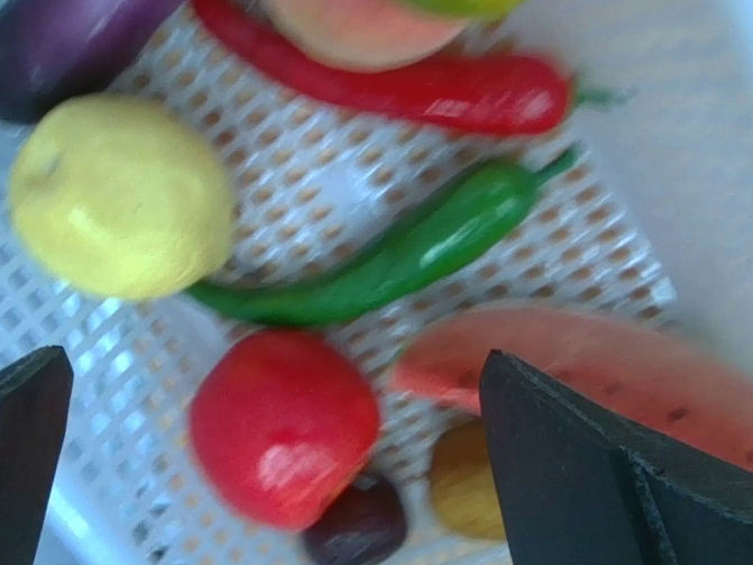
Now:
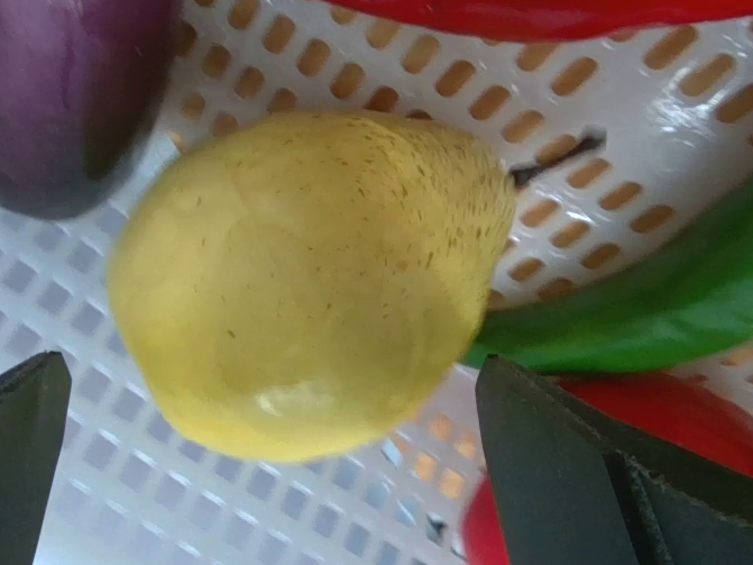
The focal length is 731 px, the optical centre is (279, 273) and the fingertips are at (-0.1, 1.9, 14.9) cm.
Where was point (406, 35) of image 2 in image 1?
[240, 85]
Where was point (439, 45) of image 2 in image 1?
[254, 96]
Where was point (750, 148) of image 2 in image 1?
[384, 203]
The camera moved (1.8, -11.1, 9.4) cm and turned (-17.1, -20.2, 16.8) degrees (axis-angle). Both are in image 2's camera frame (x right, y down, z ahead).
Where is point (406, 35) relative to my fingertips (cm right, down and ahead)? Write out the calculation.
Same point in image 1: (240, 85)
Lens distortion: small
With the camera's turn undone = (240, 85) rotated by (17.1, 20.2, -16.8) degrees = (415, -203)
Shift in y = -203 - 35 = -238 px
Pixels from centre = -203 - 273 = -476 px
Depth = (focal length * move down - pixels from centre * move ahead) / shift = (731 * (-11.1) - (-476) * 9.4) / (-238) = (-8114.1 - (-4474.4)) / (-238) = -3639.7 / (-238) = 15.3 cm
Right of the camera = (x - centre x) * depth / focal length = (406 - 279) * 15.3 / 731 = 2.7 cm
Down from the camera = (y - centre y) * depth / focal length = (35 - 273) * 15.3 / 731 = -5.0 cm
Offset = (right, down, depth) - fingertips = (2.7, -5.0, 15.3) - (-0.1, 1.9, 14.9) = (2.8, -6.9, 0.4) cm
Between the fingers? no
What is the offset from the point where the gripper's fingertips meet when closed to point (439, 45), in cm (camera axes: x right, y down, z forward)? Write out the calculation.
Same point in image 1: (254, 96)
Lens distortion: small
With the camera's turn undone = (254, 96) rotated by (17.1, 20.2, -16.8) degrees = (435, -197)
Shift in y = -197 - 45 = -242 px
Pixels from centre = -197 - 273 = -470 px
Depth = (focal length * move down - pixels from centre * move ahead) / shift = (731 * (-11.1) - (-470) * 9.4) / (-242) = (-8114.1 - (-4418)) / (-242) = -3696.1 / (-242) = 15.3 cm
Right of the camera = (x - centre x) * depth / focal length = (439 - 279) * 15.3 / 731 = 3.3 cm
Down from the camera = (y - centre y) * depth / focal length = (45 - 273) * 15.3 / 731 = -4.8 cm
Offset = (right, down, depth) - fingertips = (3.3, -4.8, 15.3) - (-0.1, 1.9, 14.9) = (3.4, -6.7, 0.4) cm
Between the fingers? no
